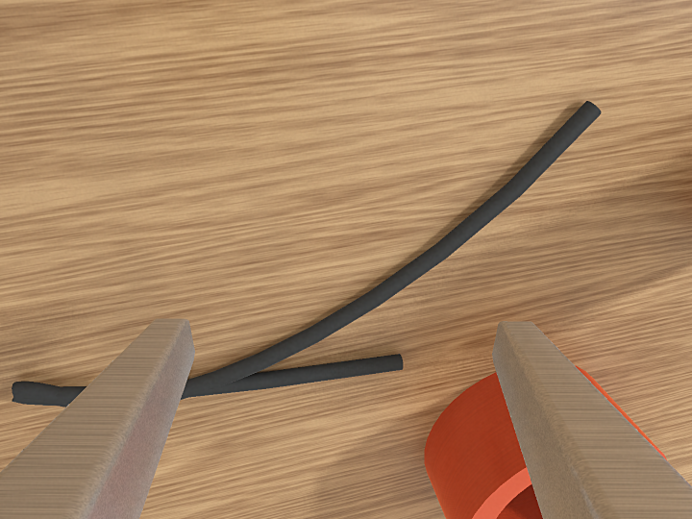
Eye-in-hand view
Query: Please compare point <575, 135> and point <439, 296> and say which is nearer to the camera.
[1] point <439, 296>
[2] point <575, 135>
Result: [2] point <575, 135>
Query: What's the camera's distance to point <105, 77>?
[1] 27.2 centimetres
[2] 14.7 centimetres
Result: [2] 14.7 centimetres
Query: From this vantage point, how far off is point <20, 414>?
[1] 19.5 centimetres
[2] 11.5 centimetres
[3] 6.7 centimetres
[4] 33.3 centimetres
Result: [1] 19.5 centimetres
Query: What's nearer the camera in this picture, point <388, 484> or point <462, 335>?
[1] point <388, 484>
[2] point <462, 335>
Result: [2] point <462, 335>
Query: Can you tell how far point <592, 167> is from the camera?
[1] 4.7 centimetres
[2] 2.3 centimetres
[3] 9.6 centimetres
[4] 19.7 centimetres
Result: [4] 19.7 centimetres
